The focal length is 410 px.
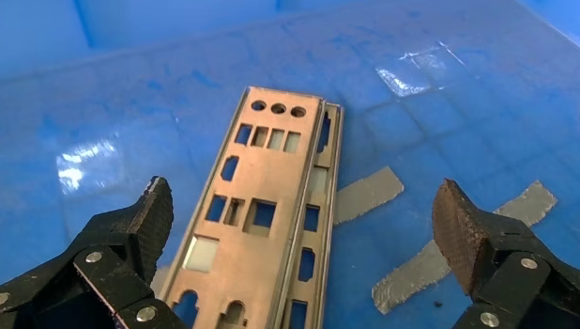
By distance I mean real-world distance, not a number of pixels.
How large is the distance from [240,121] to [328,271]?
9.2 cm

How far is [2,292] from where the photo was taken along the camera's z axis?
9.2 centimetres

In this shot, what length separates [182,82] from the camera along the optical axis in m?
0.245

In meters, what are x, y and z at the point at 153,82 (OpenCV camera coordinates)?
(-0.081, -0.049, 0.242)

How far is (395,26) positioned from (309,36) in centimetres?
6.7

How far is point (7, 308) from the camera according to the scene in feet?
0.287

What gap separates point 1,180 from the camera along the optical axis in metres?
0.194

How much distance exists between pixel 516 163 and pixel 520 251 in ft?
0.461

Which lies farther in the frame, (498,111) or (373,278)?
(498,111)

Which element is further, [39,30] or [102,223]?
[39,30]

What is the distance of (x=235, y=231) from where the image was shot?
0.598ft

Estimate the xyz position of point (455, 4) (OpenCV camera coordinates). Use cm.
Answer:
(13.1, -12.7, 32.6)

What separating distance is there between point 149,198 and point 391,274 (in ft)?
0.376

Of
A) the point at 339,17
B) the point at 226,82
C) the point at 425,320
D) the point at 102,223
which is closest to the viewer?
the point at 102,223

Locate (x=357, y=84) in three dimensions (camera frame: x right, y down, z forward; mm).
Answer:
(43, -51, 261)

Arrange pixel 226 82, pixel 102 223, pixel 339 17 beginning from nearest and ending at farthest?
1. pixel 102 223
2. pixel 226 82
3. pixel 339 17

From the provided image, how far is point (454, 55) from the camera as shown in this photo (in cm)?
28.9

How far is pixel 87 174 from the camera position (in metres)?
0.201

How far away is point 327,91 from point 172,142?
9.9 cm

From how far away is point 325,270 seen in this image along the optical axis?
0.180m

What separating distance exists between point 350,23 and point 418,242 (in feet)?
0.565

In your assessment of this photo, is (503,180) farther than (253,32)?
No

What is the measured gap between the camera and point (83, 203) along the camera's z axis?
19.2 cm
